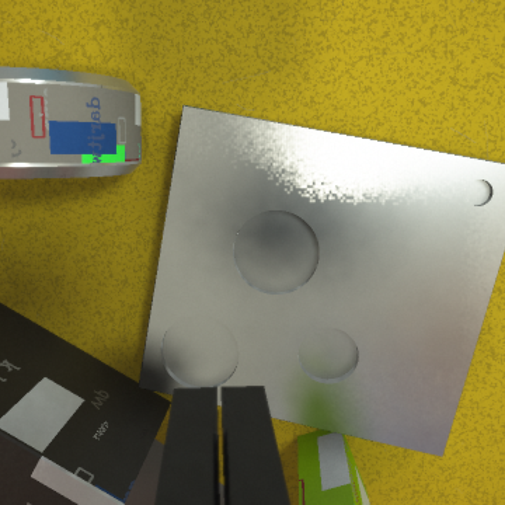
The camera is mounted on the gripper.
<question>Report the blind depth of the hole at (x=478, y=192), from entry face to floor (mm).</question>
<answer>3 mm</answer>
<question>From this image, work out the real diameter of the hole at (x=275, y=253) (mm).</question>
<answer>37 mm</answer>
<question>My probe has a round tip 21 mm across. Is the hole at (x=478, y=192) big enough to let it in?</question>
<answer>no</answer>
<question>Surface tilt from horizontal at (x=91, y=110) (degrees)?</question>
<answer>54°</answer>
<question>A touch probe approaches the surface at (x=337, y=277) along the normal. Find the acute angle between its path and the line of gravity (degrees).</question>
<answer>0°</answer>
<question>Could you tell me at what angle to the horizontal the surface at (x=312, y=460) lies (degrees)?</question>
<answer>90°</answer>
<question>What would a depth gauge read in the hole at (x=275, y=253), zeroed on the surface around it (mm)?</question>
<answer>4 mm</answer>
